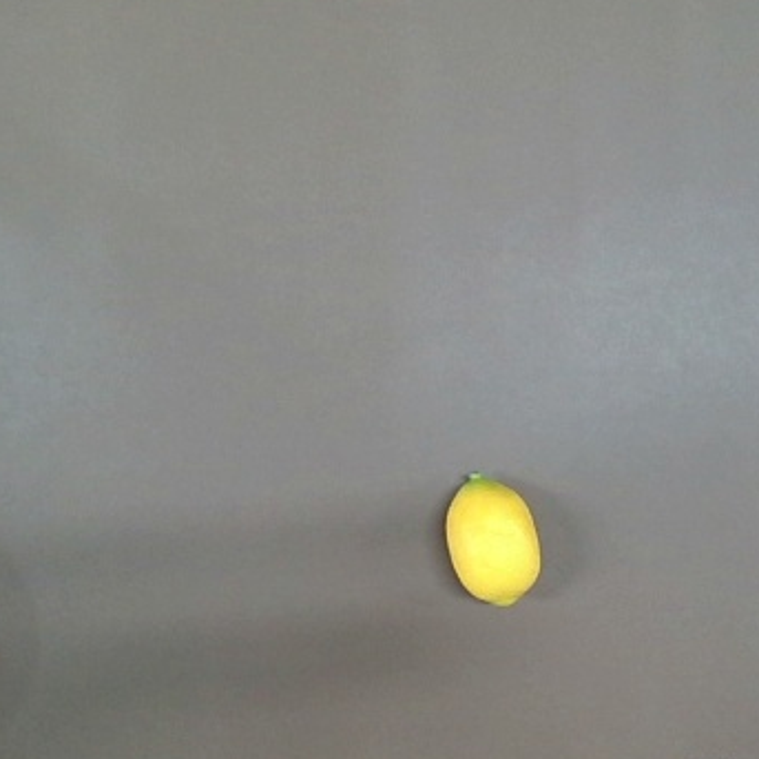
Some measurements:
The width of the lemon is 6.0 centimetres.
From where the picture was taken, the lemon is about 56.8 centimetres away.
